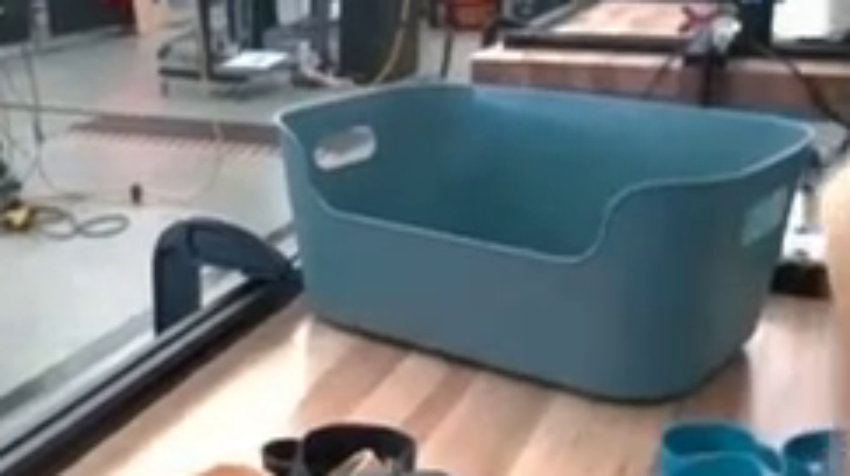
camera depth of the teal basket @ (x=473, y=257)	593 mm
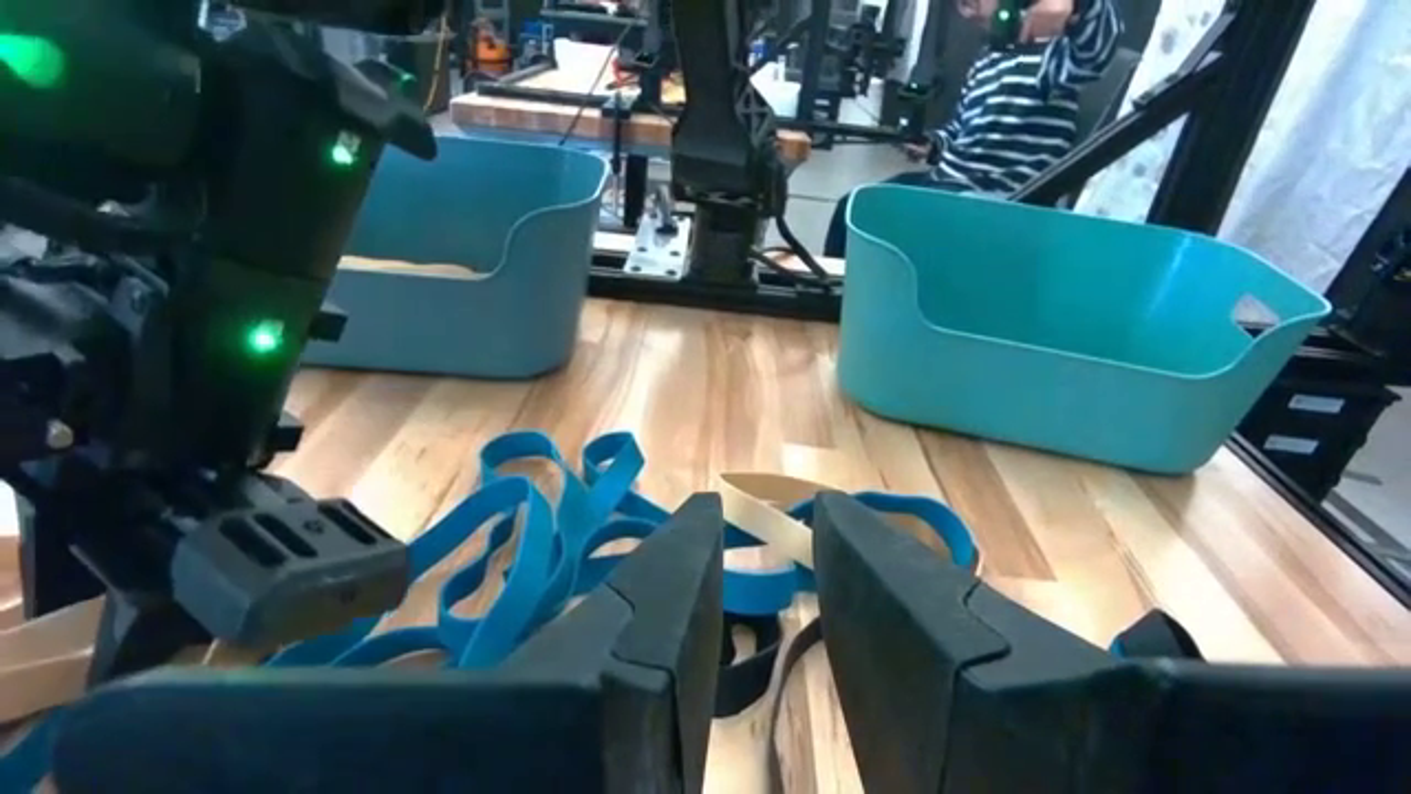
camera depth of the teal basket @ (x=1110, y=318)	576 mm
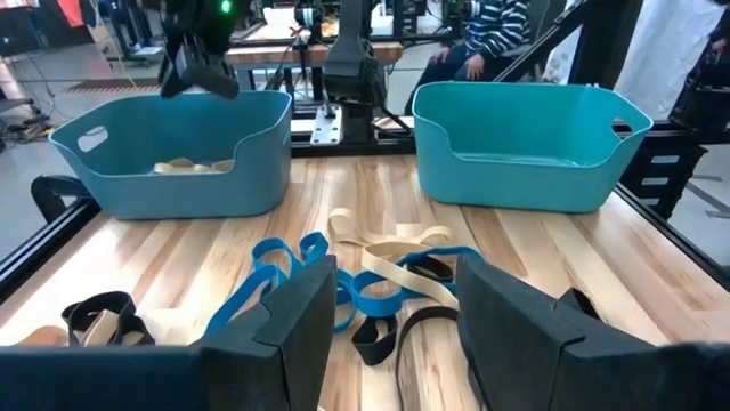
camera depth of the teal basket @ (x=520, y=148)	616 mm
